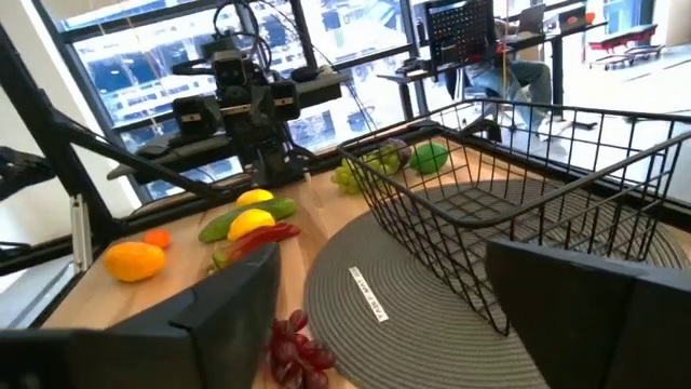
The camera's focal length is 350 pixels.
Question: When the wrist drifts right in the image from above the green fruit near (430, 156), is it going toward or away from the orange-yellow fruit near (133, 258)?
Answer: Away from

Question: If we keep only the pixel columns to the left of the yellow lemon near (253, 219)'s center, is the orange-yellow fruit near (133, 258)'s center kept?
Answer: Yes

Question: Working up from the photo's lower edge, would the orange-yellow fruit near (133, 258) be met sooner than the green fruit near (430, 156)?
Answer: Yes

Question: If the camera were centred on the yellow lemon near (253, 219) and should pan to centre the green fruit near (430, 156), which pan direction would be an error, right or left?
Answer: Left

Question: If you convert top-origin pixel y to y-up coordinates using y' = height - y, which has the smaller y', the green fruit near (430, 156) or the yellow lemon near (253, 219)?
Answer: The yellow lemon

